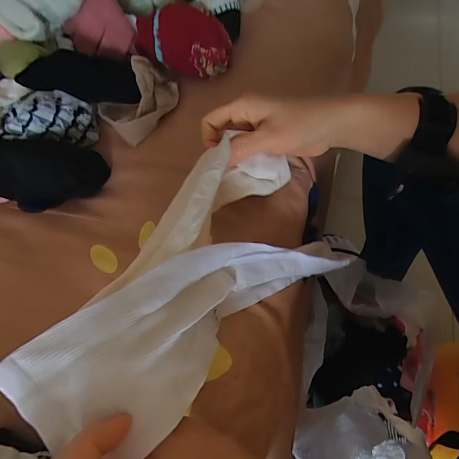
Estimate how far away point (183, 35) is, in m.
0.367
